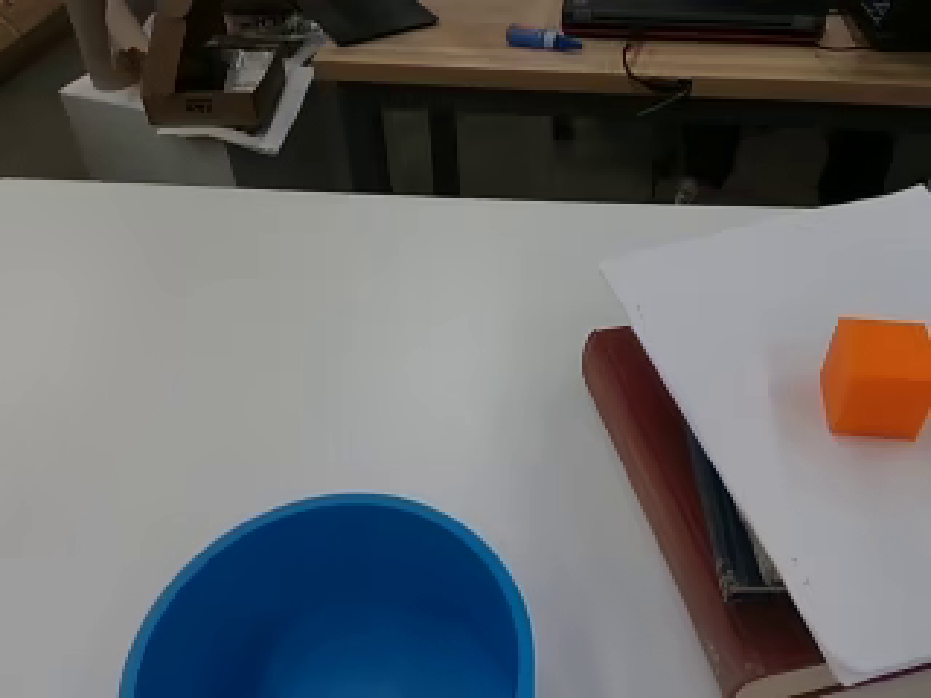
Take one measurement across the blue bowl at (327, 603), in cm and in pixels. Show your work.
Physical size ≈ 15.5 cm
Edges: (161, 596), (519, 596)
Apparent size = 519 − 161 = 358 px
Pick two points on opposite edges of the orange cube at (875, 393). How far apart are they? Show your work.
Physical size ≈ 5.6 cm
Edges: (873, 436), (879, 320)
Apparent size = √((879 − 873)² + (436 − 320)²) = 116 px
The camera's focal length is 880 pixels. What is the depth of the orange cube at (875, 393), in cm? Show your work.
Distance from the camera = focal length × physical size ÷ apparent size = 880 × 5.6 ÷ 116 = 42.5 cm
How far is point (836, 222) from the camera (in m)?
0.545
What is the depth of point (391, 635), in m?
0.463
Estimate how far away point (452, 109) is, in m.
1.301
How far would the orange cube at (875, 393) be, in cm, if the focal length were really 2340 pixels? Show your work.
Distance from the camera = focal length × physical size ÷ apparent size = 2340 × 5.6 ÷ 116 = 113.0 cm
